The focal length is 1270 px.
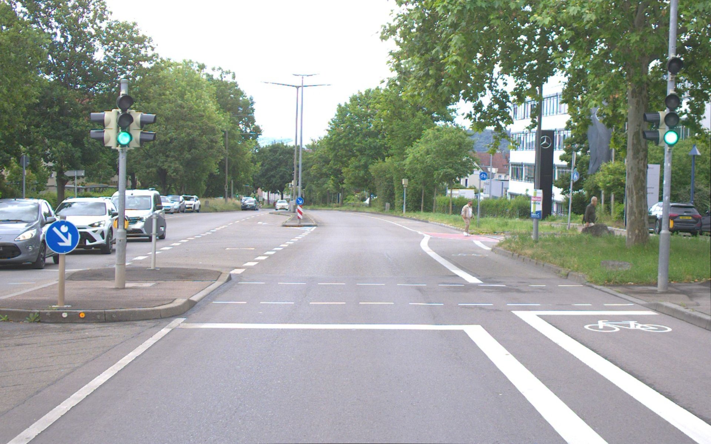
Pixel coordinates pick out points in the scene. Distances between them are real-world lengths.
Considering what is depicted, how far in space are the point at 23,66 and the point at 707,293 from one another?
3396cm

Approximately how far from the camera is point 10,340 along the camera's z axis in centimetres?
1326

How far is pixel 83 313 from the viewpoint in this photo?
1526cm

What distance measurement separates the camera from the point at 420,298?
1899 centimetres

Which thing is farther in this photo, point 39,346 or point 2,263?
point 2,263

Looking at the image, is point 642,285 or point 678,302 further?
point 642,285

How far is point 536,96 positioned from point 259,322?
21.5m

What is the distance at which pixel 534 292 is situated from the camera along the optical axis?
20476mm

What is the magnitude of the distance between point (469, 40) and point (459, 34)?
2.60 metres

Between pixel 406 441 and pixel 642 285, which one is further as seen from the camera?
pixel 642 285

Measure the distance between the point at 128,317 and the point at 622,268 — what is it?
35.1 ft

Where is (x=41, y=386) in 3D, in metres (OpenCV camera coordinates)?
(-2.54, 1.36, 10.34)

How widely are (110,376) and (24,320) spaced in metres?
4.86

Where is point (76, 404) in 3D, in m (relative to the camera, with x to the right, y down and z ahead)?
(-2.02, 1.36, 9.27)

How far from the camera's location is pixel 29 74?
146 feet

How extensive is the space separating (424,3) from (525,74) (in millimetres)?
4777

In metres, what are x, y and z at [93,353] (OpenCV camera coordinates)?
(-2.49, 1.30, 12.21)

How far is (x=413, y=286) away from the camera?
69.2ft

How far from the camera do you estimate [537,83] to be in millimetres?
35020

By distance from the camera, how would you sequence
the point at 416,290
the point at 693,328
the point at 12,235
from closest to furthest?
the point at 693,328 < the point at 416,290 < the point at 12,235

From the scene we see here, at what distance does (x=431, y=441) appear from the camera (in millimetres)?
7960

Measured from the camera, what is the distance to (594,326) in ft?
49.4

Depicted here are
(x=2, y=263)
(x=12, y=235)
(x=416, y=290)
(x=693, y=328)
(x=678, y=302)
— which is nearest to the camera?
(x=693, y=328)
